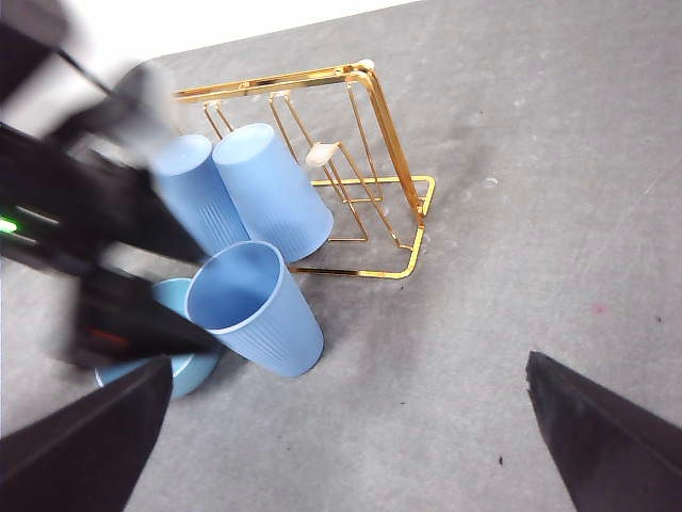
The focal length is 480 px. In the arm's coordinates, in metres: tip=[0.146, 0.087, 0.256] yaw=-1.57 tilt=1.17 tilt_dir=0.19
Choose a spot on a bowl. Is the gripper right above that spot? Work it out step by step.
Bowl: pixel (197, 368)
Where the gripper would land: below the image
Error right in the image ≈ -0.221 m
Error up in the image ≈ 0.147 m
Image right, in the arm's axes = (cos(yaw), sin(yaw)) = (cos(-1.57), sin(-1.57)) = (0.001, -1.000)
Image up, in the arm's axes = (-sin(yaw), cos(yaw)) = (1.000, 0.001)
Move = error right × image right + error up × image up = -0.221 × (0.001, -1.000) + 0.147 × (1.000, 0.001) = (0.147, 0.221) m
Target = tip + move = (0.146, 0.087) + (0.147, 0.221) = (0.293, 0.308) m
Distance to move = √(0.147² + 0.221²) = 0.265 m
Lined up (within 0.02 m)? 0.265 ≥ 0.02, so no
